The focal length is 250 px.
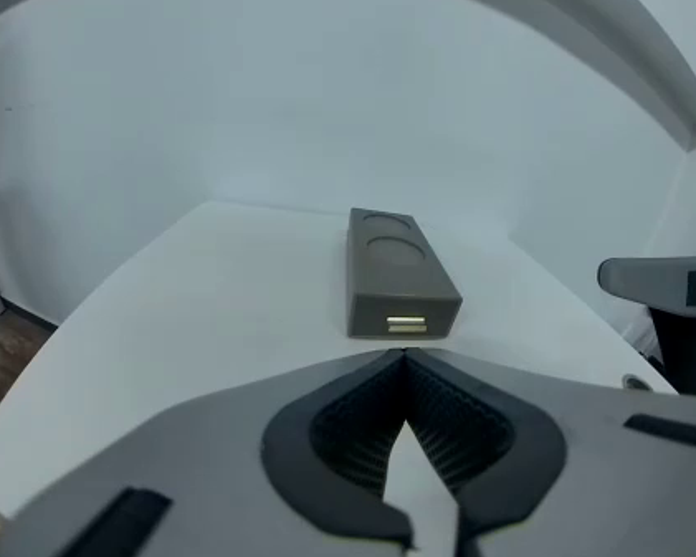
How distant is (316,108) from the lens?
1.462 ft

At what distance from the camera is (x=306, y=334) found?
289 mm

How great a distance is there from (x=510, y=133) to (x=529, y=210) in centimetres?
24.1

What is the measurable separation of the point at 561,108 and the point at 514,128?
168 millimetres

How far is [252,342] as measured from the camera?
0.268 metres

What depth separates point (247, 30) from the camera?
0.352m

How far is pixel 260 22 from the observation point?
342 millimetres

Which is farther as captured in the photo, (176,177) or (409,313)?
(176,177)

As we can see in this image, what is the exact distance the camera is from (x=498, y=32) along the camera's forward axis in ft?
1.043

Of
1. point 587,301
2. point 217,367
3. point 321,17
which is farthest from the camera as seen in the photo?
point 587,301

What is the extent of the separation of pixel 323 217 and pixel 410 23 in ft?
1.527

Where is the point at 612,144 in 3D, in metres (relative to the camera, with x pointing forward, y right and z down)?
(0.429, 0.813, -0.389)

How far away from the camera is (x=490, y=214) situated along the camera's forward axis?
57.8cm

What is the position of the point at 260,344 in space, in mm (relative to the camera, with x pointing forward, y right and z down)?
(269, -93, 71)

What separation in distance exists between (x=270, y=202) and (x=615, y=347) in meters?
0.748

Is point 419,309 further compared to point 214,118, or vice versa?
point 214,118

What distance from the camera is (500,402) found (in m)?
0.064

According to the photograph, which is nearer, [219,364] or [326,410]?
[326,410]

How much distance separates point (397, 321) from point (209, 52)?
0.623 m

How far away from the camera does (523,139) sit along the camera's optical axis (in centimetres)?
45.8

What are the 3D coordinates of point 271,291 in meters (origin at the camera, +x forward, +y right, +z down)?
(0.338, -0.101, 0.019)

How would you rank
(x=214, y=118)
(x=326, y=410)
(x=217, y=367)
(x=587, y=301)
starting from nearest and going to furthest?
(x=326, y=410)
(x=217, y=367)
(x=214, y=118)
(x=587, y=301)

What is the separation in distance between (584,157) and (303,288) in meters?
0.830
